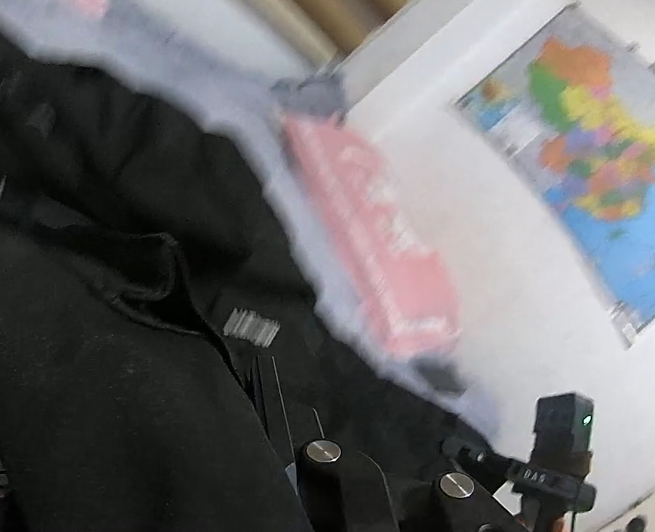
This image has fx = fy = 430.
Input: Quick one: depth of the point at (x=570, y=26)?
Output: 44.6 inches.
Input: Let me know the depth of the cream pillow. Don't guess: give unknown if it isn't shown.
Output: unknown
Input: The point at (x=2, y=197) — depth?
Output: 9.3 inches.
